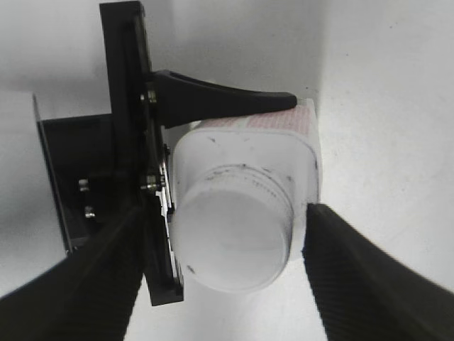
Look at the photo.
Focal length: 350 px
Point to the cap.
(230, 242)
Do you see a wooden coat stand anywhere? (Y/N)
N
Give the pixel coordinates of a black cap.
no black cap in view
